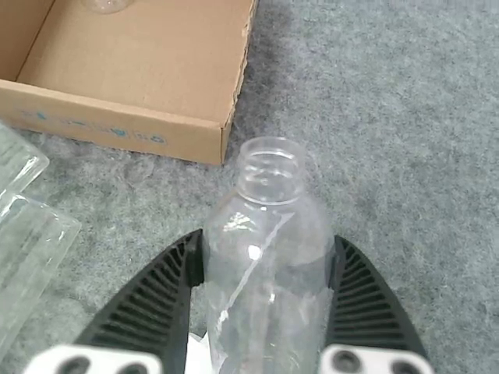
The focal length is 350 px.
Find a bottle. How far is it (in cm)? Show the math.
Location: (267, 255)
Opposite edges: (203, 255), (331, 255)
Span in pixels = 331 - 203 = 128 px
Physical span ≈ 4.6 cm
Distance = focal length · physical span / span in pixels = 350 · 4.6 / 128 = 12.6 cm
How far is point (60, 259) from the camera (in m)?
0.21
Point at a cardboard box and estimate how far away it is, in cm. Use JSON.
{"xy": [143, 78], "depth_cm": 25.7}
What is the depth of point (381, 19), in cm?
29.4
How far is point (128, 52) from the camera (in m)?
0.26
